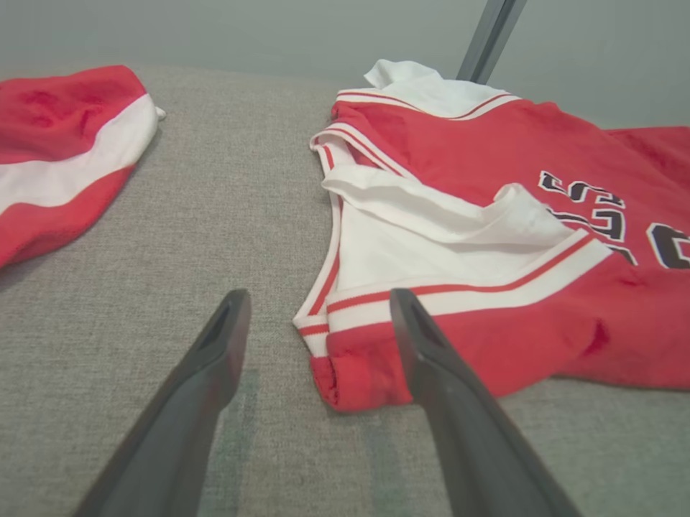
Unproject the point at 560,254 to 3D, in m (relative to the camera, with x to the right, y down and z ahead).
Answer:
(0.107, -0.002, 0.180)

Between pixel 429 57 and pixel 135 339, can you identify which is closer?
pixel 135 339

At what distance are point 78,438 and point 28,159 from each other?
15.1 centimetres

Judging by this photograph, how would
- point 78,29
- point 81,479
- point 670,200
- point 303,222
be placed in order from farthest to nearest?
point 78,29 > point 670,200 > point 303,222 > point 81,479

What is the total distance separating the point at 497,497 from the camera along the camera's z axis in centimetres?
5.5

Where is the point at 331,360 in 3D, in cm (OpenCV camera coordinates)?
(-0.5, 3.9, 13.7)

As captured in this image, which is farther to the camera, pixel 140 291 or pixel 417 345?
pixel 140 291

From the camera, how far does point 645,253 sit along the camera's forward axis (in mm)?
221

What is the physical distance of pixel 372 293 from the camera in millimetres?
142

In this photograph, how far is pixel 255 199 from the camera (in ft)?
0.649

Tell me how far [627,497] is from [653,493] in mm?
13

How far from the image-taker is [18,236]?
141 mm

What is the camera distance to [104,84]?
0.665 feet

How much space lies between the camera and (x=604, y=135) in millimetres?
290

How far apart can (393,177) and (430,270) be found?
0.184ft

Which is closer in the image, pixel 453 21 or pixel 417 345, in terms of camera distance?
pixel 417 345

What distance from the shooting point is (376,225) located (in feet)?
0.593

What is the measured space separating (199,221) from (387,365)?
0.118 meters

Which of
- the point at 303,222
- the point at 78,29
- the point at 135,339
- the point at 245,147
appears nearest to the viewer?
the point at 135,339

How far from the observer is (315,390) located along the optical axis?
13.9 centimetres

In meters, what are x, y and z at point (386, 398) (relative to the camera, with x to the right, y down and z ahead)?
(0.015, 0.051, 0.131)

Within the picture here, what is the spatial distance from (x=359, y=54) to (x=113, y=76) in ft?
1.562

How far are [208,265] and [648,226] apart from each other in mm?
272
